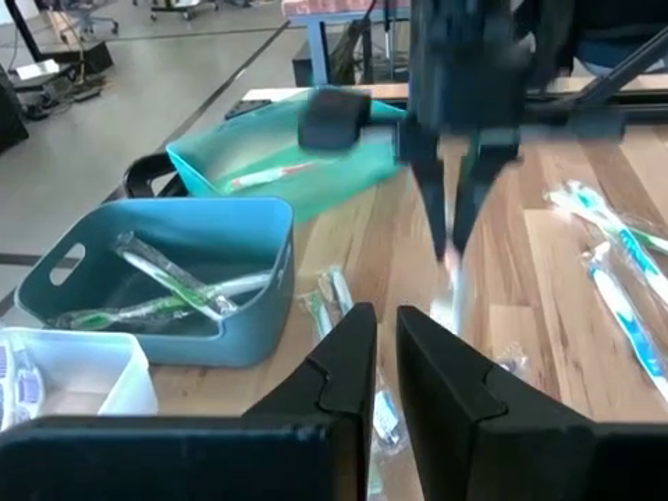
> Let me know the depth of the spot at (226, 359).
About 35 cm.
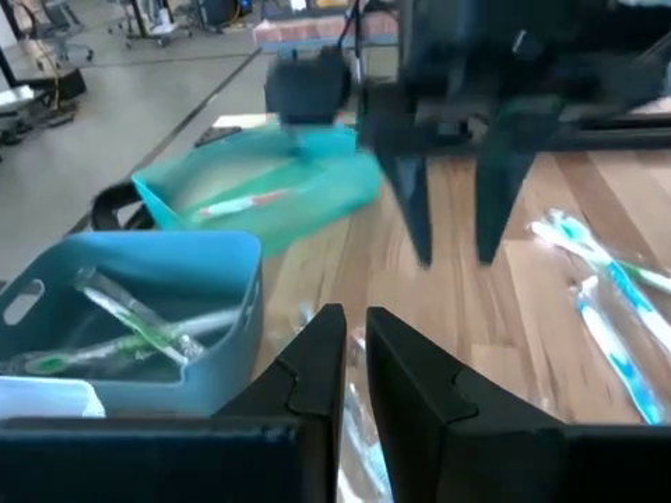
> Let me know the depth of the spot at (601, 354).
About 35 cm.
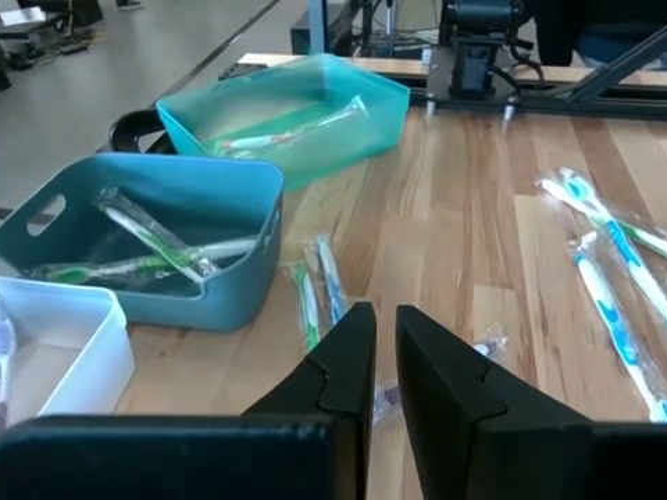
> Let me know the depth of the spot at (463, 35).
About 58 cm.
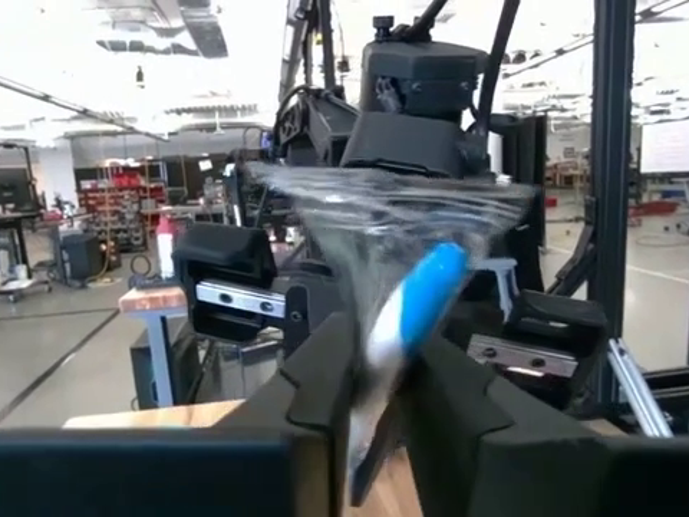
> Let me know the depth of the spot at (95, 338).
About 375 cm.
